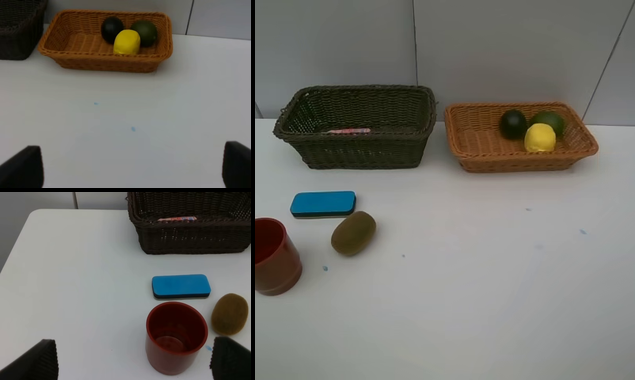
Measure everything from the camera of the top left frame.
What is the distance that the fingertips are from the orange-tan basket at 106,63? I need it in inches.
16.2 in.
